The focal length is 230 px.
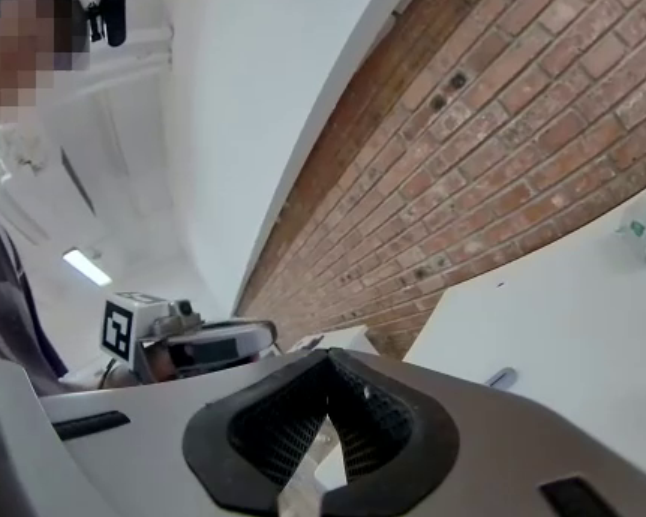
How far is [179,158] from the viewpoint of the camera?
1.69 meters

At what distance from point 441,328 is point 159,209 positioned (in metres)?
3.53

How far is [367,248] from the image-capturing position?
846mm

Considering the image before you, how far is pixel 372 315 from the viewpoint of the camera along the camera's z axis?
3.384 ft

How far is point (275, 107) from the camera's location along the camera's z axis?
0.63 metres

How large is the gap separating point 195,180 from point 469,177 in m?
1.82

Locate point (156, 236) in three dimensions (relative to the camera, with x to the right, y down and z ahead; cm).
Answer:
(-272.2, -32.7, 320.8)

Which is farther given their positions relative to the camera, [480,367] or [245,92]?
[245,92]

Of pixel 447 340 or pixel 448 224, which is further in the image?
pixel 448 224

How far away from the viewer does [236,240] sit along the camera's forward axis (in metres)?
1.48

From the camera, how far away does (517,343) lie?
0.28m

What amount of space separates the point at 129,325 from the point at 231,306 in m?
3.04

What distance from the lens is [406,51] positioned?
407 millimetres

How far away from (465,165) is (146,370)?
0.69m

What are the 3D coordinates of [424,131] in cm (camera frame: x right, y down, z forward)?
(26.1, -32.0, 49.5)

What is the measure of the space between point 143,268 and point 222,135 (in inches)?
154.40

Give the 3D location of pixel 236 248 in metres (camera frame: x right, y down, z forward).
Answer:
(-0.623, -0.070, 1.561)

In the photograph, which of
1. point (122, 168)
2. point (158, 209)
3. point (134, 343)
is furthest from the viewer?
point (158, 209)

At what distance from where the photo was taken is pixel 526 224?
426 mm

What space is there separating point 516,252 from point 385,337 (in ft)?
2.34

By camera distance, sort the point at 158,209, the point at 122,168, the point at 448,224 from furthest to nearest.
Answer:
the point at 158,209
the point at 122,168
the point at 448,224

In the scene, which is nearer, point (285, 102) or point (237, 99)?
point (285, 102)

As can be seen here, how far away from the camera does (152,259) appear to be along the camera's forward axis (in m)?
3.68
